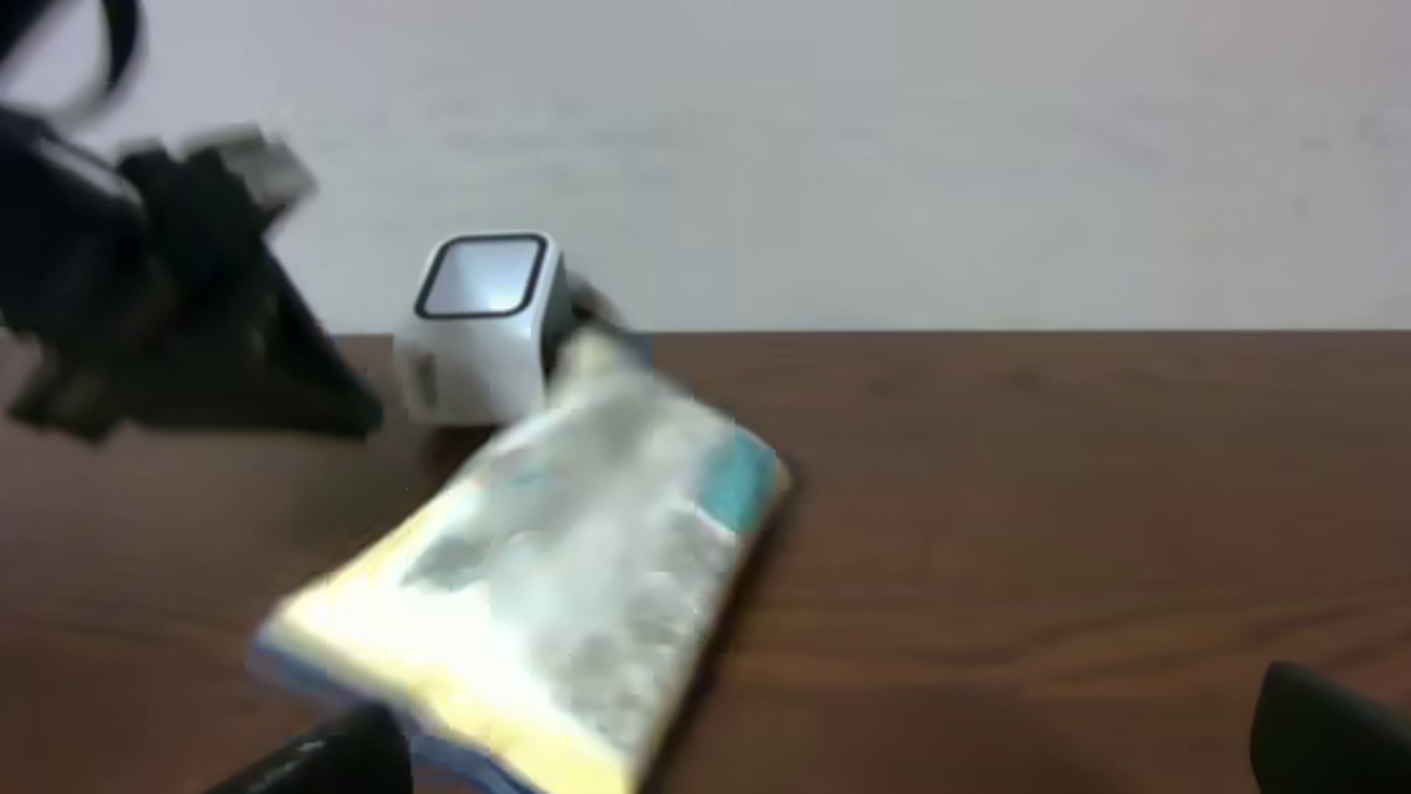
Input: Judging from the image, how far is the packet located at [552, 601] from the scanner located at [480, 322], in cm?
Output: About 27.3 cm.
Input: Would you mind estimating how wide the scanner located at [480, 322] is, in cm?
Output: About 10.2 cm.
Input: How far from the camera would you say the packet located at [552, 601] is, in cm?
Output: About 26.6 cm.
